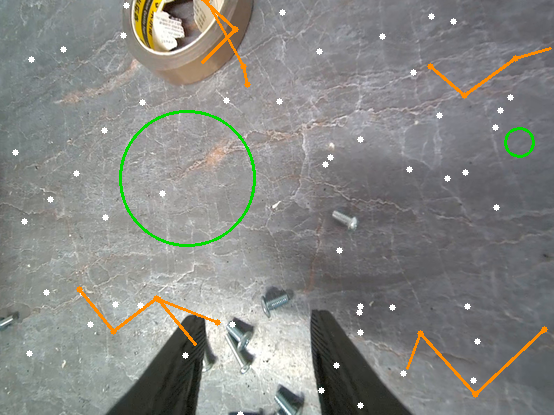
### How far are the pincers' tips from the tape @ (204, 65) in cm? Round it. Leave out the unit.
16

